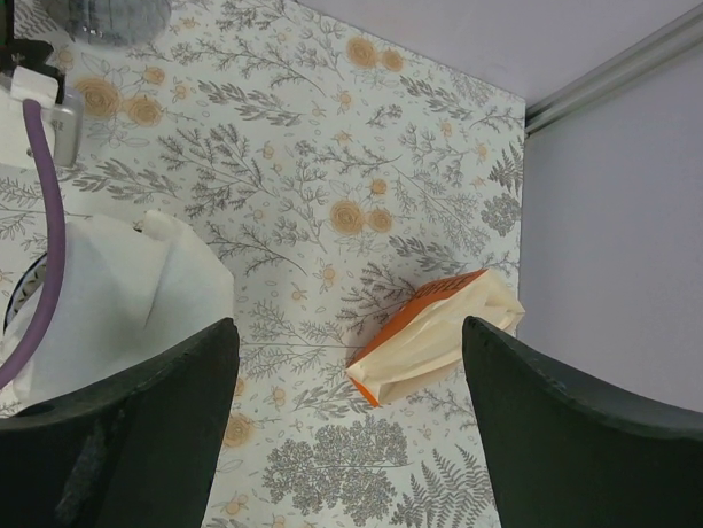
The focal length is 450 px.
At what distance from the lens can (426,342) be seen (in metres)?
0.405

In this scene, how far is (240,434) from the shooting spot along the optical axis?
0.412 metres

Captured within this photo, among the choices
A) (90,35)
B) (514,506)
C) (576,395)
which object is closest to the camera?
(576,395)

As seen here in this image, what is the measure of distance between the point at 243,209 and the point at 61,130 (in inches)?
8.05

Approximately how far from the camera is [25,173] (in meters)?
0.375

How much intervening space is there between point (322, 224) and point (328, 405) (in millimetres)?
187

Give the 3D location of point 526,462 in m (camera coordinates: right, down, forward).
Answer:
(0.037, 0.042, 0.094)

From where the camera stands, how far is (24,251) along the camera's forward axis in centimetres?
36.7

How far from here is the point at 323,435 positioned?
1.456ft

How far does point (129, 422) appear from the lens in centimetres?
7.7

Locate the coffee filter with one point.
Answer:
[119, 289]

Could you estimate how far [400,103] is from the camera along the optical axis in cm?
54.3

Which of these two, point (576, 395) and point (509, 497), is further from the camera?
point (509, 497)

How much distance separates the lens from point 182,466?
0.329 feet

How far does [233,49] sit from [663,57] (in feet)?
1.516

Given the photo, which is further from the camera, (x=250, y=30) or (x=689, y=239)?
(x=250, y=30)

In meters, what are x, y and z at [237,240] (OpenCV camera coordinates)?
(-0.111, -0.023, 0.439)

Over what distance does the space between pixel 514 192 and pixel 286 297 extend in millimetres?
342
